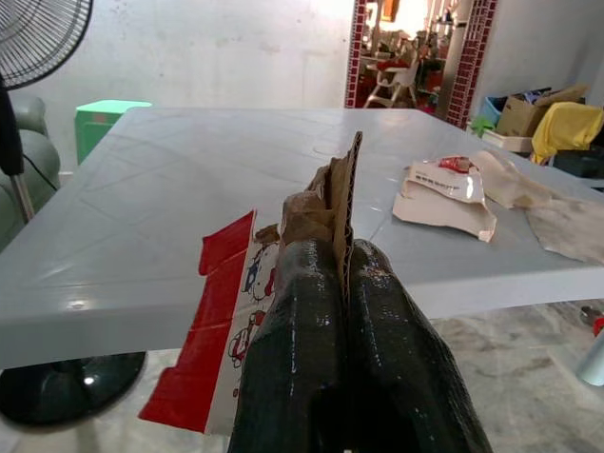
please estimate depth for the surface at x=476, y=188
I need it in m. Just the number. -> 0.471
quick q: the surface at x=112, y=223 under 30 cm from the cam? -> nope
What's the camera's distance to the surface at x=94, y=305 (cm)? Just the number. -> 27.9
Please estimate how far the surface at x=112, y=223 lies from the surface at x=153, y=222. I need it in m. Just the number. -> 0.041
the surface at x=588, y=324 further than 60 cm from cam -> yep
